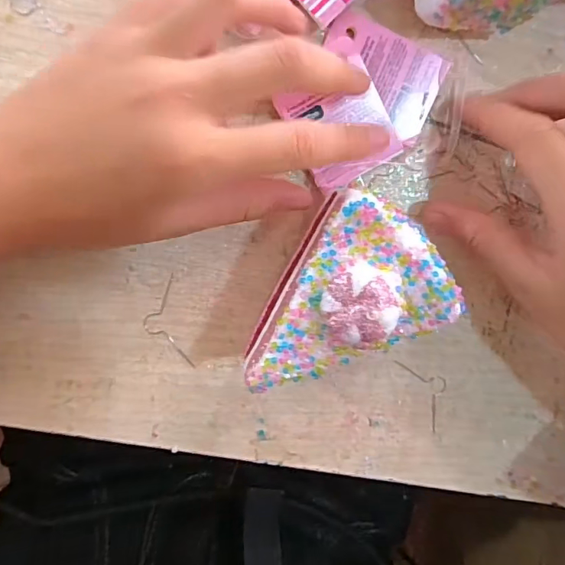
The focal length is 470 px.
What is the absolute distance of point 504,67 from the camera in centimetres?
22.6

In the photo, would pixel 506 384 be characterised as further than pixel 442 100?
Yes

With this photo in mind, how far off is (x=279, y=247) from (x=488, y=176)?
112 mm

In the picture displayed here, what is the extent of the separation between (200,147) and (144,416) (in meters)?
0.14

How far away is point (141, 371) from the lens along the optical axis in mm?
219

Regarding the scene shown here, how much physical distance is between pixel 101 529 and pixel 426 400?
0.744ft

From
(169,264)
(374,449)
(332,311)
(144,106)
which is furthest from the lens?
(374,449)

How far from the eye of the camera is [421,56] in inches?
8.21

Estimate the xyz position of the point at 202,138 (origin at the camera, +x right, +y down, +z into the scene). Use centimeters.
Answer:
(-2.6, -4.7, 14.6)

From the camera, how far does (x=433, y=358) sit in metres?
0.24

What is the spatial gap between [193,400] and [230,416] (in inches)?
0.78

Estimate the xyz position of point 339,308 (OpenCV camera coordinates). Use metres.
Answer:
(0.020, 0.009, 0.168)

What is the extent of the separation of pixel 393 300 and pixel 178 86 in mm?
103

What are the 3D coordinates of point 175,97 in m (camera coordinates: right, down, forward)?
(-0.034, -0.060, 0.143)

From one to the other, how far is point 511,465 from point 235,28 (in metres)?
0.26

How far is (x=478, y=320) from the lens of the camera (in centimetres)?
24.4

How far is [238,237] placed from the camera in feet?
0.70

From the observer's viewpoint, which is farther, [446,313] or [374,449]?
[374,449]

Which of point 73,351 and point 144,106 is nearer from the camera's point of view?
point 144,106

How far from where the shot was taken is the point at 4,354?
0.21 meters

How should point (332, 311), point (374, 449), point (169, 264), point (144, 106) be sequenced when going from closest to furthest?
1. point (144, 106)
2. point (332, 311)
3. point (169, 264)
4. point (374, 449)

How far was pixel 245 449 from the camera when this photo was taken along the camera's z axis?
23.4 centimetres

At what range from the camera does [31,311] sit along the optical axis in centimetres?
20.8
